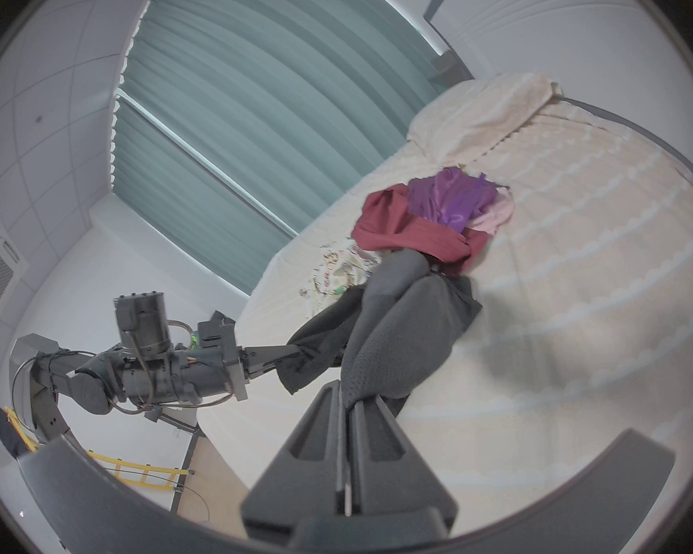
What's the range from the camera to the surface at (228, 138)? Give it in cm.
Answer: Roughly 129.8cm from the viewpoint.
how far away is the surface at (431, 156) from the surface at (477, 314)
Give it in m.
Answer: ~0.566m
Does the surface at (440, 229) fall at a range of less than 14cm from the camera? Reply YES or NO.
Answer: NO
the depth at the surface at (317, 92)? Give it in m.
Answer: Roughly 1.038m from the viewpoint.
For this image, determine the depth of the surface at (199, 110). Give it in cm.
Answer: 110.5cm or so.
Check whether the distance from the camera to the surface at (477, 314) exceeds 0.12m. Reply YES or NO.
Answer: YES
